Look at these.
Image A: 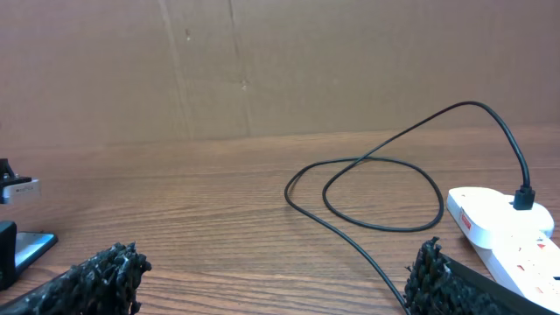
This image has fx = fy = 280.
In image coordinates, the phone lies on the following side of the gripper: left.
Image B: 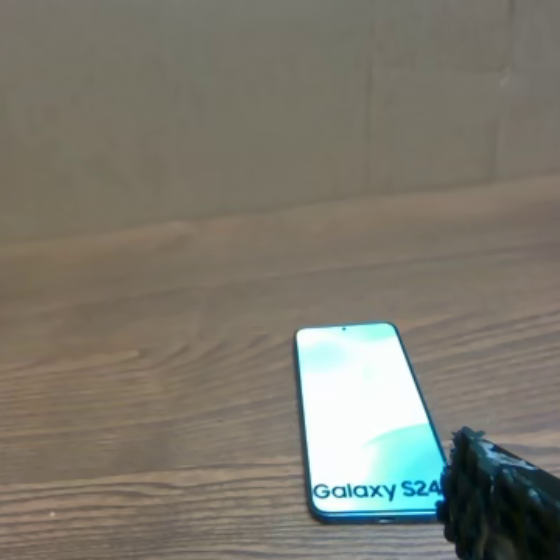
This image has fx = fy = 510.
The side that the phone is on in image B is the right.
